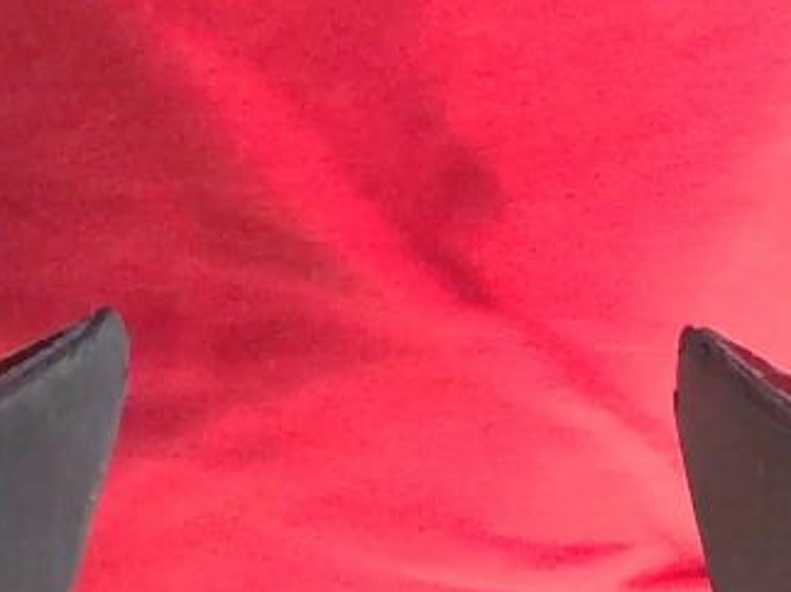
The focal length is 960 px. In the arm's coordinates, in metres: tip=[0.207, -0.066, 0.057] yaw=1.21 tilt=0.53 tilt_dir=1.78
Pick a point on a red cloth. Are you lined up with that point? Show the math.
Red cloth: at (424, 20)
Spot straight below the gripper: (300, 197)
Offset right in the picture ≈ 0.025 m
Offset up in the picture ≈ 0.032 m
Picture right, in the arm's axes = (cos(yaw), sin(yaw)) = (cos(1.21), sin(1.21)) = (0.353, 0.936)
Picture up, in the arm's axes = (-sin(yaw), cos(yaw)) = (-0.936, 0.353)
Move = offset right · picture right + offset up · picture up = 0.025 · (0.353, 0.936) + 0.032 · (-0.936, 0.353) = (-0.021, 0.035) m
Target = tip + move = (0.207, -0.066) + (-0.021, 0.035) = (0.186, -0.031) m
Distance to move = √((-0.021)² + 0.035²) = 0.041 m
Lined up (within 0.02 m)? 0.041 ≥ 0.02, so no
